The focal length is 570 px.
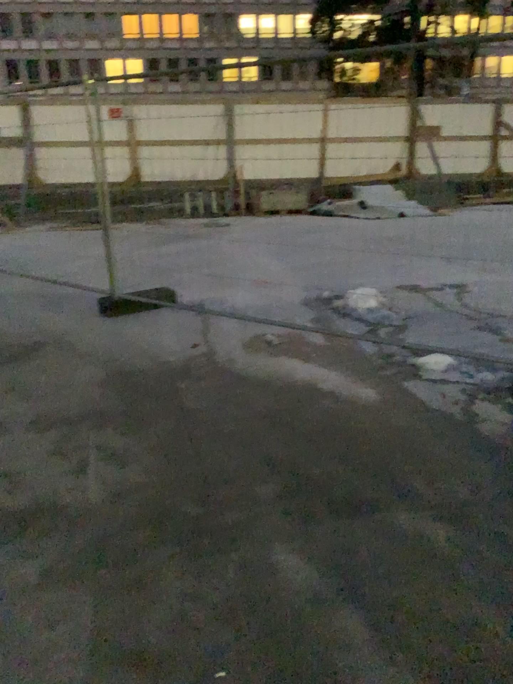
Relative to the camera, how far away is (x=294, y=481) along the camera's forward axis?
2.57 m

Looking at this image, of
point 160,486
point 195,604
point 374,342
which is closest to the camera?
point 195,604

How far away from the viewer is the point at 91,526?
2.29m

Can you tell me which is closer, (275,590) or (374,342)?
(275,590)

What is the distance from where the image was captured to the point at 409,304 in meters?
4.88

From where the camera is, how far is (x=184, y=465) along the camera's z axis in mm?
2703

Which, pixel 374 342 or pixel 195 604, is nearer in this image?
pixel 195 604

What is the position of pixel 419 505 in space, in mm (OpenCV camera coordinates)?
(693, 720, 2387)

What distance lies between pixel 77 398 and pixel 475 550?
235 cm

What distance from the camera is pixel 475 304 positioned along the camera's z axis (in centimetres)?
482

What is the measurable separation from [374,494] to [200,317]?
8.75 ft

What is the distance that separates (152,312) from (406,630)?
3.61 metres

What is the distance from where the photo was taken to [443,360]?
12.4 feet

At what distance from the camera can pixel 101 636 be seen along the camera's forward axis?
1788 millimetres

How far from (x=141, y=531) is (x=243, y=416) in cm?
103

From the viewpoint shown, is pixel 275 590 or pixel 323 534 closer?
pixel 275 590

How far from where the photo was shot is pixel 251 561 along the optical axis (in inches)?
82.4

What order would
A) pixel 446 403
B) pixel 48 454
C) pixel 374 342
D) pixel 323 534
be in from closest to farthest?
pixel 323 534 < pixel 48 454 < pixel 446 403 < pixel 374 342

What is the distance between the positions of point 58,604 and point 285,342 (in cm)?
265

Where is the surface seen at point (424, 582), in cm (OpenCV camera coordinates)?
(59, 86, 197)

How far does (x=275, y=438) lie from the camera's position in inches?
116

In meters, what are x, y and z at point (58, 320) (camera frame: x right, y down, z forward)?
(-1.67, -0.12, 4.80)

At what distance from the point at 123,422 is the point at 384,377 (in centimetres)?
166
